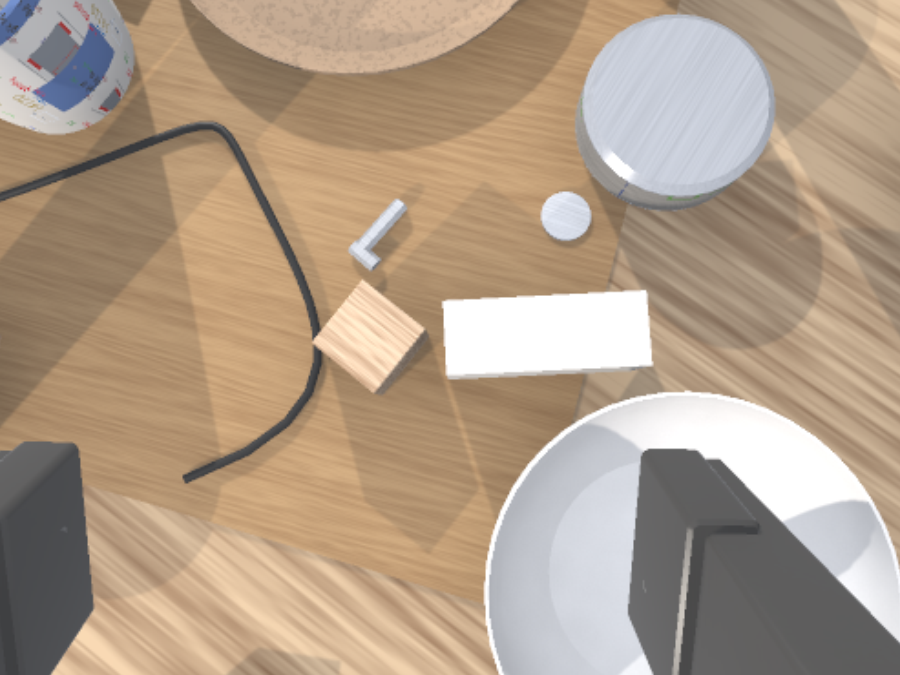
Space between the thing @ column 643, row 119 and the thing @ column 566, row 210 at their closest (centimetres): 1
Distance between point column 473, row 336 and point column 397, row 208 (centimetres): 8
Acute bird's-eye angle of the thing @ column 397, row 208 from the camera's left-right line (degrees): 49
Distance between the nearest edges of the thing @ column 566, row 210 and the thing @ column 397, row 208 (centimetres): 6
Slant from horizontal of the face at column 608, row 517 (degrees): 0
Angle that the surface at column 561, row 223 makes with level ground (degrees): 0
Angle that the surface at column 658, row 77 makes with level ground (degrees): 0
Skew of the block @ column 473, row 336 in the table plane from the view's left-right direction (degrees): 3
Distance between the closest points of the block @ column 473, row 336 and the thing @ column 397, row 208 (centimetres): 4
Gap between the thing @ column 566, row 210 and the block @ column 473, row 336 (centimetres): 3
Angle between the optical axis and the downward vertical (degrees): 5
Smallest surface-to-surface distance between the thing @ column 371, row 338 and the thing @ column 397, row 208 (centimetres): 1
